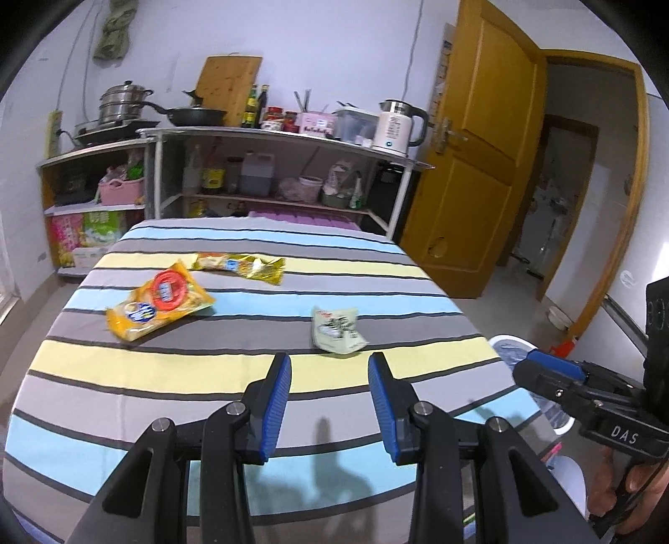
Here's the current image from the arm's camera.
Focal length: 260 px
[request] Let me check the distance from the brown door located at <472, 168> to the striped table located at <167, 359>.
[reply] 143.0 cm
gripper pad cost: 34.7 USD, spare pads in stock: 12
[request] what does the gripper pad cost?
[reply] 34.7 USD
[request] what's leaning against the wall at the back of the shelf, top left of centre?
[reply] a wooden cutting board
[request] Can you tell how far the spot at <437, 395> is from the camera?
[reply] 23.6 cm
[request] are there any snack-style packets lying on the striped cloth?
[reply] yes, there are
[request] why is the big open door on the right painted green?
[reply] It isn't green, the open door is an orange-brown wood colour.
